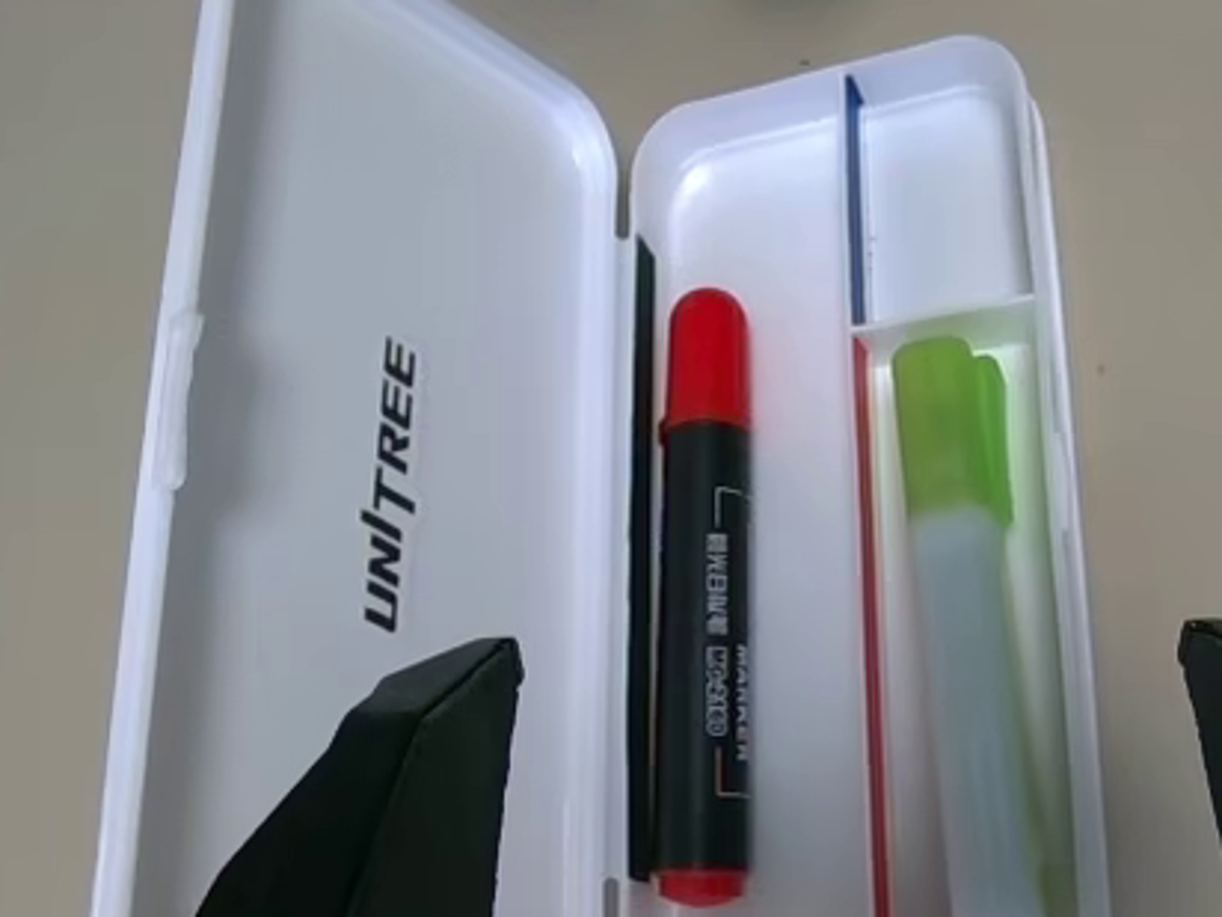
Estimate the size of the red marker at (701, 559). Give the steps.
True span ≈ 12.1 cm
Endpoints: (701, 289), (701, 903)
Apparent span = 903 - 289 = 614 px
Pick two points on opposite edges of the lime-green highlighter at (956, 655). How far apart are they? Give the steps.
True span ≈ 1.6 cm
Endpoints: (922, 659), (1014, 651)
Apparent span = √((1014 - 922)² + (659 - 651)²) = 92 px
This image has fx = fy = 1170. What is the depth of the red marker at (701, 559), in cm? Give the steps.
Depth = focal length · true span / apparent span = 1170 · 12.1 / 614 = 23.1 cm
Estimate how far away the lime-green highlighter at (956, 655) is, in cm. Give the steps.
Depth = focal length · true span / apparent span = 1170 · 1.6 / 92 = 20.3 cm
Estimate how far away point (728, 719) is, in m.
0.212
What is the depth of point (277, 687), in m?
0.177
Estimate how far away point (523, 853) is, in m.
0.203
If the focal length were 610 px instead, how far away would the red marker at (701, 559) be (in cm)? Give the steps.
Depth = focal length · true span / apparent span = 610 · 12.1 / 614 = 12.0 cm
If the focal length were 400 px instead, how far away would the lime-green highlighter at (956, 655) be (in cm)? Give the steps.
Depth = focal length · true span / apparent span = 400 · 1.6 / 92 = 7.0 cm
